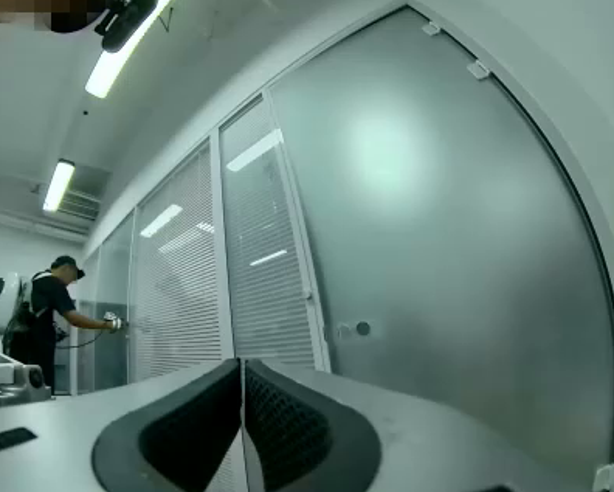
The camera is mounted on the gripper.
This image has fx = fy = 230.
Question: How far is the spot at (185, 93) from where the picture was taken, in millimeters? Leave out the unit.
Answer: 1783

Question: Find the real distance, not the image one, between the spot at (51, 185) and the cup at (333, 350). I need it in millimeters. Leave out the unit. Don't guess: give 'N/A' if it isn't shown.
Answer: N/A

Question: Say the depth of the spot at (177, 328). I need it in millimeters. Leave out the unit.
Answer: 1181

